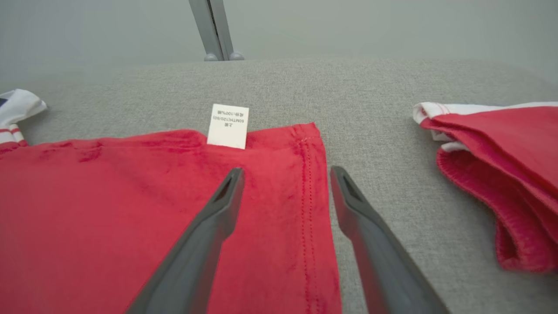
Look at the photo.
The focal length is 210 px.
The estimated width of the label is 2.6 centimetres.
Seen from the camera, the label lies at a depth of 15.5 centimetres.
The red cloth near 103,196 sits 14.4 centimetres from the camera.
